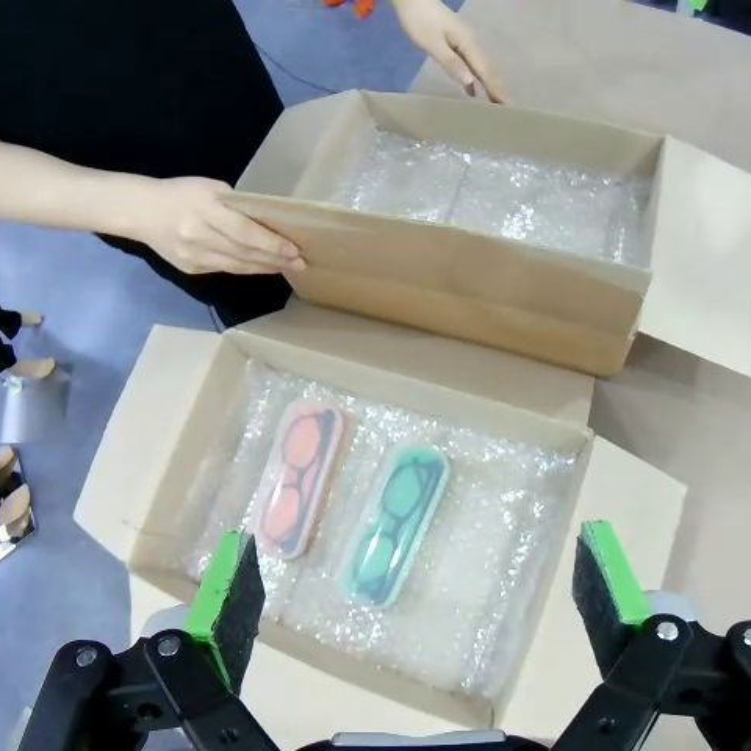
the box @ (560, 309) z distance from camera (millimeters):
431
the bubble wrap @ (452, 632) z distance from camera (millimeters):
463
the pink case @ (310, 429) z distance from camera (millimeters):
528
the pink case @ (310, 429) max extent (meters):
0.154
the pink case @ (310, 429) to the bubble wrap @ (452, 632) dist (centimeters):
22.8
